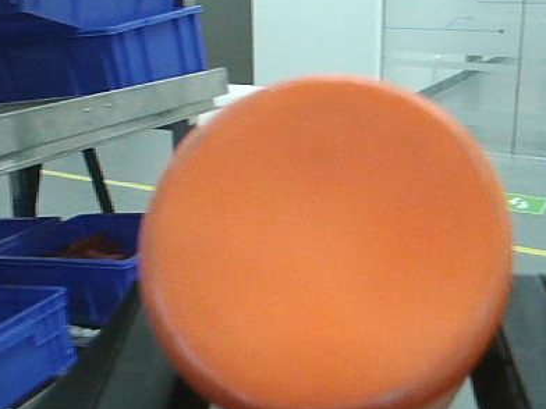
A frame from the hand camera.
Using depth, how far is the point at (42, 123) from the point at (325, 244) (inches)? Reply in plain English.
The point at (325, 244) lies at a distance from the point at (42, 123) of about 40.9in.

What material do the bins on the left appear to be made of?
They appear to be made of plastic.

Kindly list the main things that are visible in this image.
Round orange object, blue bins, metal-edged table, glass panels, floor markings

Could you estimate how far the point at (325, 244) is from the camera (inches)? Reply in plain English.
From where the picture was taken, the point at (325, 244) is about 3.2in away.

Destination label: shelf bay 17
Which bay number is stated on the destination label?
Shelf bay 17

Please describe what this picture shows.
A round, smooth orange object fills much of the foreground, with blue plastic bins, a metal-edged table and a grey floor with yellow lines behind it.

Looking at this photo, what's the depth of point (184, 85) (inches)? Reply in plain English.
In camera coordinates, point (184, 85) has a depth of 43.9in.

